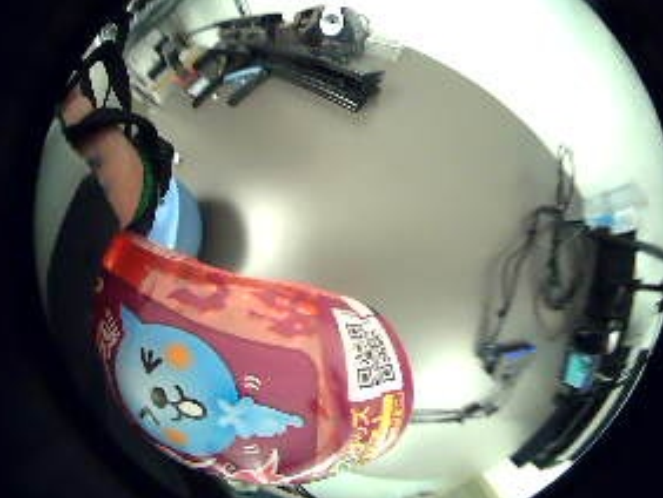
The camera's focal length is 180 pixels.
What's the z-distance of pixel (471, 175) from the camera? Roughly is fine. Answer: About 18 centimeters
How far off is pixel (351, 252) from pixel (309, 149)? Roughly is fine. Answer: About 13 centimeters
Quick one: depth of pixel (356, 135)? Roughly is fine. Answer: About 19 centimeters
